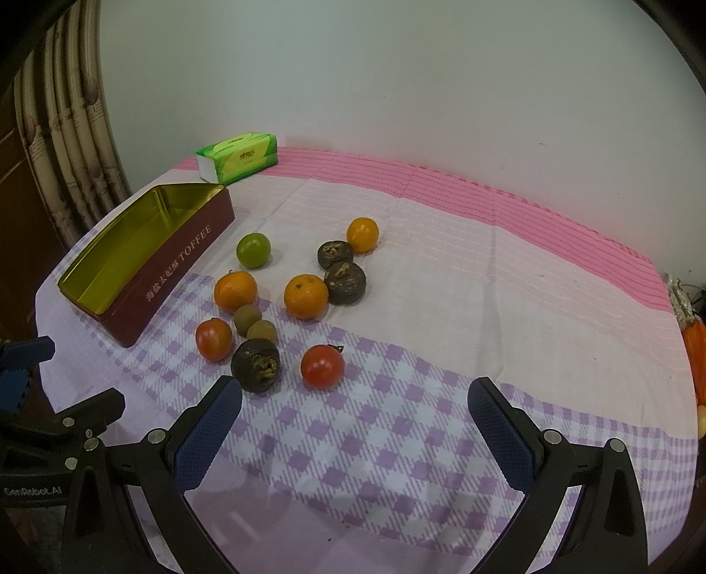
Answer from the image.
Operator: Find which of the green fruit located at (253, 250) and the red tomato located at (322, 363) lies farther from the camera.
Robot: the green fruit
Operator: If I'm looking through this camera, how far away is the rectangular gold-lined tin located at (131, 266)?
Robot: about 0.277 m
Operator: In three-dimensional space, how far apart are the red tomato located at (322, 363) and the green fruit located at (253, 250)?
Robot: about 0.144 m
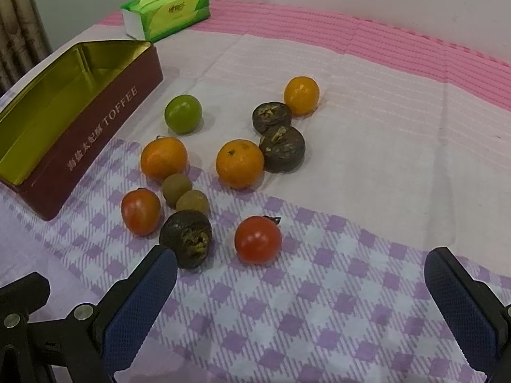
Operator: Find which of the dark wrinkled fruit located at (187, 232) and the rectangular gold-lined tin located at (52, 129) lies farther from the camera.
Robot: the rectangular gold-lined tin
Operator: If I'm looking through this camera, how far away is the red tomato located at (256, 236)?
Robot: about 0.184 m
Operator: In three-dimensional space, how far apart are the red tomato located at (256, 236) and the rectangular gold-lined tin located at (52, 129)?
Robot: about 0.310 m
